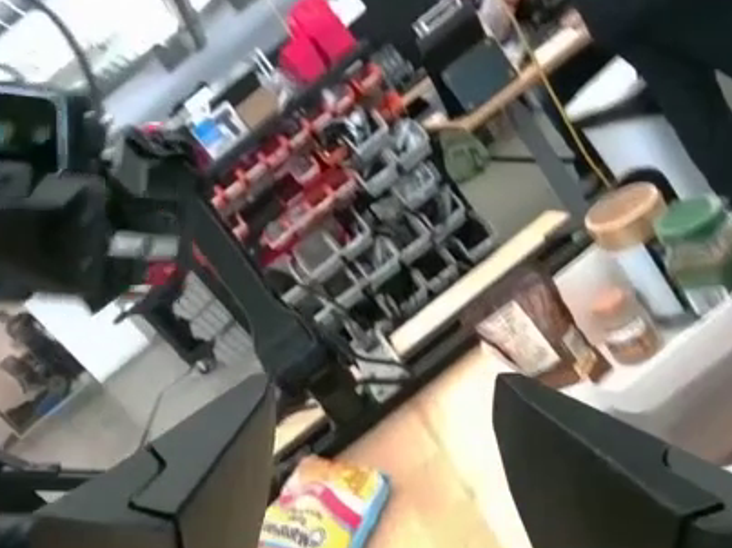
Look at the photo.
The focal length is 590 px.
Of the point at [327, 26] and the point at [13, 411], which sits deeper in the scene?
point at [13, 411]
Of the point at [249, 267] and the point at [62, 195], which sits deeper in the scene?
point at [249, 267]
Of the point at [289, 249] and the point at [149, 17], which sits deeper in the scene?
point at [149, 17]
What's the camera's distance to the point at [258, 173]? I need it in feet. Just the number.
7.3
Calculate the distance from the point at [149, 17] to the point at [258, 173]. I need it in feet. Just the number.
8.6
